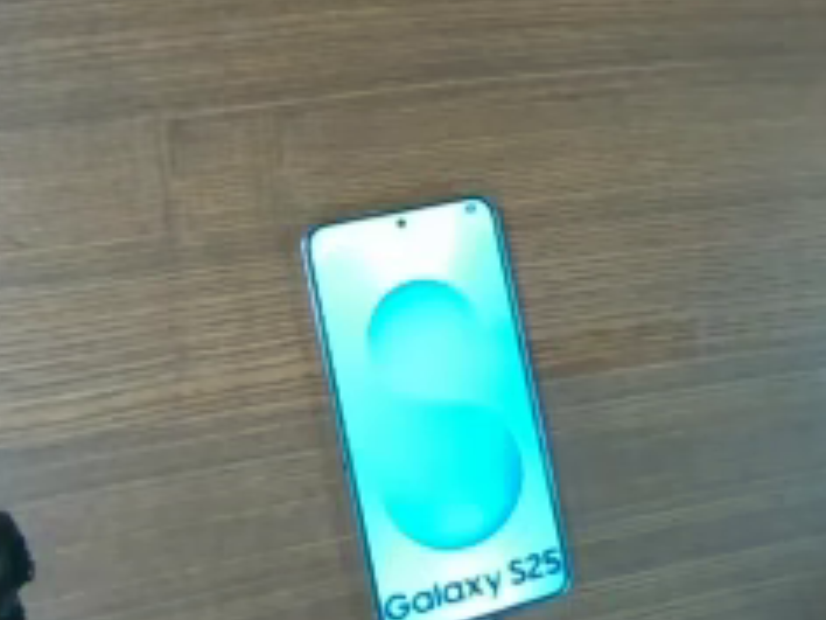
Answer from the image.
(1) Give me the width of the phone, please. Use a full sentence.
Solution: The real-world width of the phone is close to 6.8cm.
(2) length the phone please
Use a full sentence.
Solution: A ruler laid along the phone would read about 14.3cm.
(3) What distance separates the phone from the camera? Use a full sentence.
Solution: The camera is separated from the phone by 40.0cm.
